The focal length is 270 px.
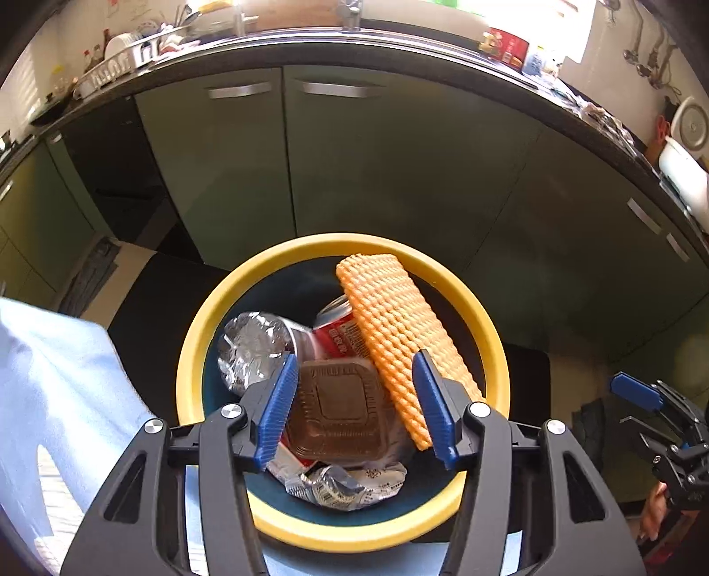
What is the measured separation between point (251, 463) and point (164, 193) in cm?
81.8

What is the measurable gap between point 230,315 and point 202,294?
2.700 feet

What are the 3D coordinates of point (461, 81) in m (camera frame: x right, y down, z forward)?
(0.148, -0.284, 0.264)

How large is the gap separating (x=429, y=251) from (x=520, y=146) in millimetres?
302

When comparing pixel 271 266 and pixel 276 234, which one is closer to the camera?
pixel 271 266

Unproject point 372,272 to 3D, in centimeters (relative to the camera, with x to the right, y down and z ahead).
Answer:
(1.4, -1.4, 19.3)

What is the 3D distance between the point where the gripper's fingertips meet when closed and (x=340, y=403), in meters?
0.05

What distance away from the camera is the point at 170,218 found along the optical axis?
2.331ft

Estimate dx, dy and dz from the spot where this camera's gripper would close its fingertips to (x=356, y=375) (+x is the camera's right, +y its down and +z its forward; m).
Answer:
(0.004, 0.017, 0.031)

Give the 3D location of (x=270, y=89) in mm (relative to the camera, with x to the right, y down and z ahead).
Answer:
(-131, -327, 338)

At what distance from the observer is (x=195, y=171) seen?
1.720 feet

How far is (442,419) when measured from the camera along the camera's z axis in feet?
0.26

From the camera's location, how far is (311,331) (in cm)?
22.2

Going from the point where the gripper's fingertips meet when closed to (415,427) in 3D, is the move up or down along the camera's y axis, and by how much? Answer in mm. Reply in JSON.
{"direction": "down", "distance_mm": 46}

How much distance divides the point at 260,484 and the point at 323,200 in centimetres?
49.5

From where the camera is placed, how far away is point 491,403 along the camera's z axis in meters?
0.16

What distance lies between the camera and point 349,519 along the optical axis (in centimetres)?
13.4

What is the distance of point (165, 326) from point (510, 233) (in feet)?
3.52

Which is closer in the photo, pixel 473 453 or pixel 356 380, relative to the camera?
pixel 473 453

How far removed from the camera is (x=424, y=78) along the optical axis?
27.8cm

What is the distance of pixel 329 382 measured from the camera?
0.535 feet

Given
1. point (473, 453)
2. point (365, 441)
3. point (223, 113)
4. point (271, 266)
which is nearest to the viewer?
point (473, 453)

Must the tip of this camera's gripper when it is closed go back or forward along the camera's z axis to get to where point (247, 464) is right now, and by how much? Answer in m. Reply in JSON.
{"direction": "back", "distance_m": 0.068}

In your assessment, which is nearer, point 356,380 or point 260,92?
point 356,380

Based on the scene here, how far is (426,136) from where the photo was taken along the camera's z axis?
357 mm

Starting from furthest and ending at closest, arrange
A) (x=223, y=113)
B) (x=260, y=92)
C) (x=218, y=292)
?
(x=223, y=113), (x=260, y=92), (x=218, y=292)

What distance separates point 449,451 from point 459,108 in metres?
0.41
